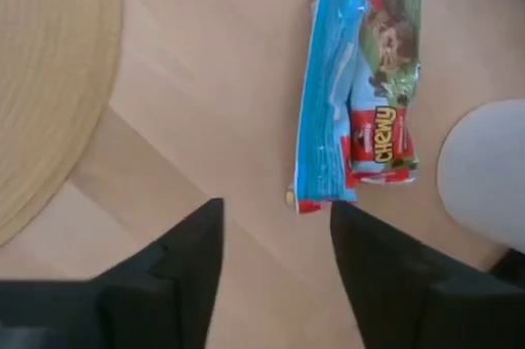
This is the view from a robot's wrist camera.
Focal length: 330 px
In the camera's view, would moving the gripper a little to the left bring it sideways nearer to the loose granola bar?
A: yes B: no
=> B
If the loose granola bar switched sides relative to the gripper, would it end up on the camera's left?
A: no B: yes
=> B
